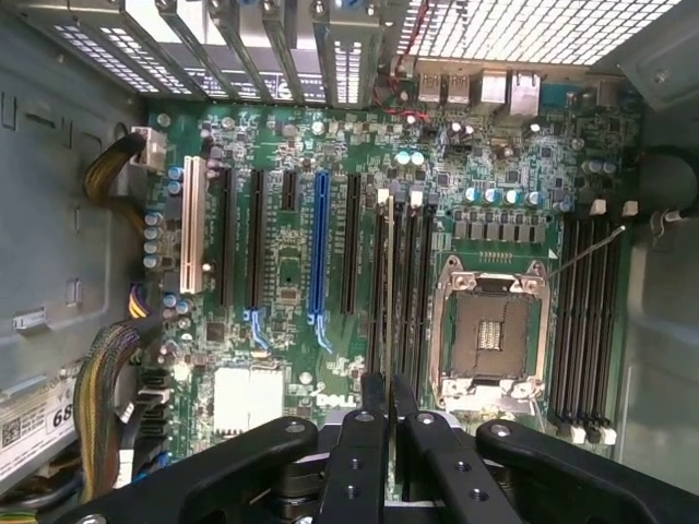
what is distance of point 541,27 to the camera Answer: 20.2cm
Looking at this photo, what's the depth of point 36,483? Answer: 24.0cm
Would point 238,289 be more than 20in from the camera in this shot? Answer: nope
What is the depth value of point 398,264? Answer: 28.0cm
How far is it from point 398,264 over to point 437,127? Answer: 9.0cm
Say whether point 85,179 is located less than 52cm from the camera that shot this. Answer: yep
